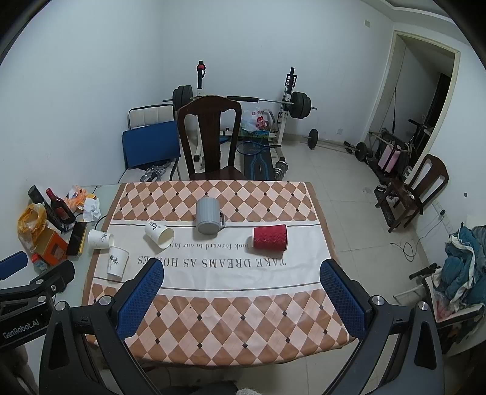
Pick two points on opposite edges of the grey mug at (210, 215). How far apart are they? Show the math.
Actual size ≈ 12.7 cm
Endpoints: (210, 197), (210, 235)
Size in pixels = 235 - 197 = 38 px
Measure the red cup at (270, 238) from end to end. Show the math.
Actual size ≈ 10.7 cm
Endpoints: (252, 238), (287, 238)
Size in pixels = 287 - 252 = 35 px
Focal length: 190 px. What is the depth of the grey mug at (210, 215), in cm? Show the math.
Distance from the camera = focal length · actual size / size in pixels = 190 · 12.7 / 38 = 63.5 cm
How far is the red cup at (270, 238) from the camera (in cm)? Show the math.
Distance from the camera = focal length · actual size / size in pixels = 190 · 10.7 / 35 = 58.1 cm
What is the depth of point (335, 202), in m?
1.811
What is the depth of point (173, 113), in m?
1.226
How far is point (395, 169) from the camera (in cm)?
204.6
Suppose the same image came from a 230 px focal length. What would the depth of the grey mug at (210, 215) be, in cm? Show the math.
Distance from the camera = focal length · actual size / size in pixels = 230 · 12.7 / 38 = 76.9 cm
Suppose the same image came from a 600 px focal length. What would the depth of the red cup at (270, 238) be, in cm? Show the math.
Distance from the camera = focal length · actual size / size in pixels = 600 · 10.7 / 35 = 183.4 cm
